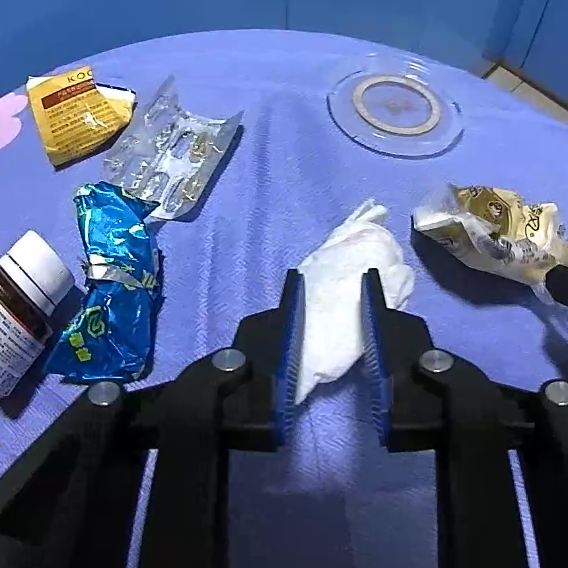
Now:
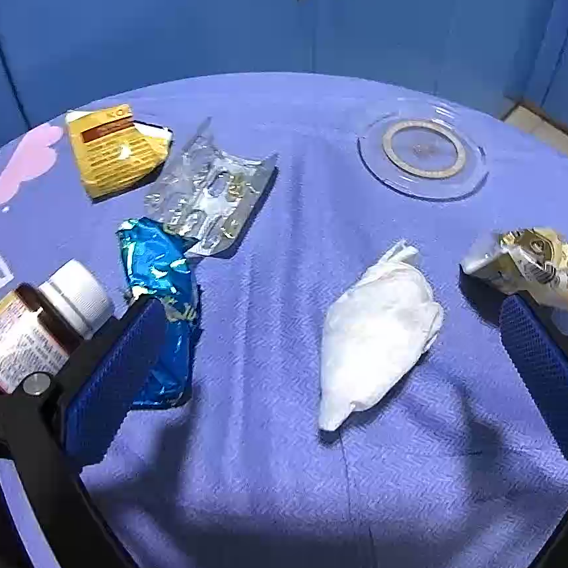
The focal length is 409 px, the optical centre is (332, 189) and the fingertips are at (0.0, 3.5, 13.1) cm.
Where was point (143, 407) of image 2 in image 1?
[106, 381]
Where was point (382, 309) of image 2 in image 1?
[348, 273]
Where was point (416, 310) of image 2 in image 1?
[384, 274]
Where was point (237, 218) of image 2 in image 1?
[199, 180]
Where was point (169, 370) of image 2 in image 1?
[129, 342]
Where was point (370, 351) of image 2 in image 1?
[336, 318]
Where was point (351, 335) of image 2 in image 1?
[316, 301]
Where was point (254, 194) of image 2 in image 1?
[218, 154]
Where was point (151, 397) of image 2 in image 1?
[114, 371]
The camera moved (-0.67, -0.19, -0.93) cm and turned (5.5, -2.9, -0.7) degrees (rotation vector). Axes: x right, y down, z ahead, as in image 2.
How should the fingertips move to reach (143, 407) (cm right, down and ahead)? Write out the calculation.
In image 1: (106, 381)
Lens distortion: too large to triangulate
Depth ≈ 13.3 cm
Right of the camera ≈ -7.5 cm
Down from the camera ≈ 8.7 cm
Offset = (right, down, depth) - fingertips = (-7.5, 8.7, 13.3) - (0.0, 3.5, 13.1) = (-7.5, 5.2, 0.2) cm
Between the fingers? no
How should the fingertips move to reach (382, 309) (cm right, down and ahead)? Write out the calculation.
In image 1: (348, 273)
Lens distortion: too large to triangulate
Depth ≈ 14.8 cm
Right of the camera ≈ 1.9 cm
Down from the camera ≈ 4.5 cm
Offset = (right, down, depth) - fingertips = (1.9, 4.5, 14.8) - (0.0, 3.5, 13.1) = (1.9, 1.0, 1.7) cm
Between the fingers? maybe
